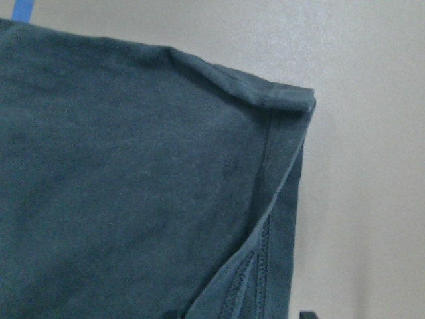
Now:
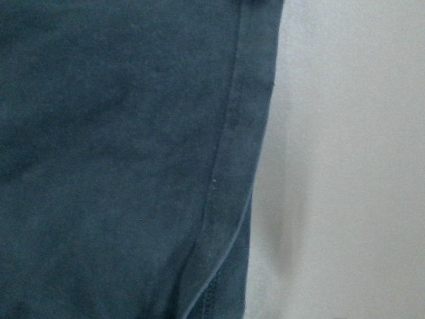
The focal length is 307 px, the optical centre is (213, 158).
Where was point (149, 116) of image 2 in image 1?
[187, 242]
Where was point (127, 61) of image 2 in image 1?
[168, 191]
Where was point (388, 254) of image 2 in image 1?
out of view
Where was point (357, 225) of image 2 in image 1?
out of view
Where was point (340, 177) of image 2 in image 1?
[379, 290]
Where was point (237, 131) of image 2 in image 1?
[272, 251]
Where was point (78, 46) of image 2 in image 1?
[125, 181]
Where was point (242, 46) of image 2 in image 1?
[273, 168]
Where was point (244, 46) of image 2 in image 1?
[275, 168]
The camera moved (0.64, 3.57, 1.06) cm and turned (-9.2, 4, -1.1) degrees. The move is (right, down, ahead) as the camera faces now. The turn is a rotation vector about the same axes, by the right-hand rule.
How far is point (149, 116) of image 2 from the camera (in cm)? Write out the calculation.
In image 1: (187, 242)
Lens distortion: small
Without the rotation = (187, 242) rotated by (9.2, -4, 1.1) degrees = (165, 191)
Shift in y = 191 - 116 = 75 px
Pixels from centre = 191 - 158 = 33 px
Depth = (focal length * move down - pixels from centre * move ahead) / shift = (307 * 3.57 - 33 * 1.06) / 75 = (1095.99 - 34.98) / 75 = 1061.01 / 75 = 14.1 cm
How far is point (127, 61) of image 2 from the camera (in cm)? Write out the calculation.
In image 1: (168, 191)
Lens distortion: small
Without the rotation = (168, 191) rotated by (9.2, -4, 1.1) degrees = (146, 141)
Shift in y = 141 - 61 = 80 px
Pixels from centre = 141 - 158 = -17 px
Depth = (focal length * move down - pixels from centre * move ahead) / shift = (307 * 3.57 - (-17) * 1.06) / 80 = (1095.99 - (-18.02)) / 80 = 1114.01 / 80 = 13.9 cm
